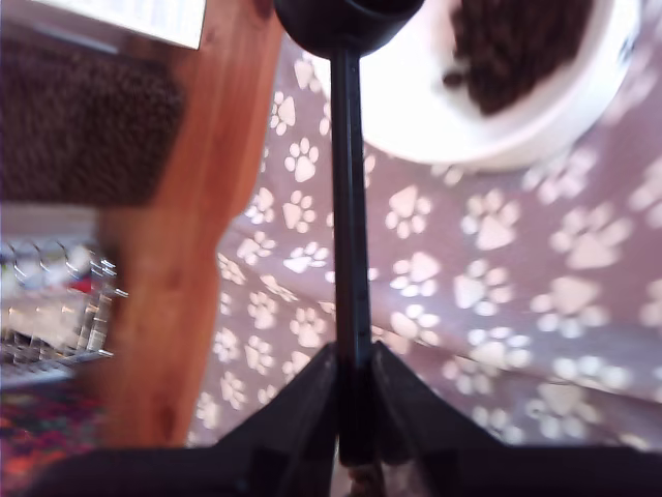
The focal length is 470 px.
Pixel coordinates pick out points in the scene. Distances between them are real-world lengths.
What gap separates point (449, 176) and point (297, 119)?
0.446 ft

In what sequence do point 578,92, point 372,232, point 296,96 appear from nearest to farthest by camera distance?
point 578,92
point 372,232
point 296,96

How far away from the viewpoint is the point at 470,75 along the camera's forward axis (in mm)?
229

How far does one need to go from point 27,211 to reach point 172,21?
26.6cm

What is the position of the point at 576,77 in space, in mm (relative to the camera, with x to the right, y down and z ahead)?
(95, -71, 188)

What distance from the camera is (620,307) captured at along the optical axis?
231mm

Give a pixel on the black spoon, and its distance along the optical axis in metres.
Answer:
(348, 186), 0.126 metres

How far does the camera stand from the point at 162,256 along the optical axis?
1.588ft

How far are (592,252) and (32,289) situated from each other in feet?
1.601

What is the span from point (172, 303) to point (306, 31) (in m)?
0.388

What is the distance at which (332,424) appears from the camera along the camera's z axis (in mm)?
114

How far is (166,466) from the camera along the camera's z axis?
0.056 meters

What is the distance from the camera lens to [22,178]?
39.2cm

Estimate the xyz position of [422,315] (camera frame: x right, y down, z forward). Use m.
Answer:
(0.050, 0.036, 0.277)

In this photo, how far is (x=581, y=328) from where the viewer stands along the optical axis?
239 millimetres

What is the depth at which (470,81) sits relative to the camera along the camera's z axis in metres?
0.230

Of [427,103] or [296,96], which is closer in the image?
[427,103]

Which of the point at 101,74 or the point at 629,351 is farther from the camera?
the point at 101,74
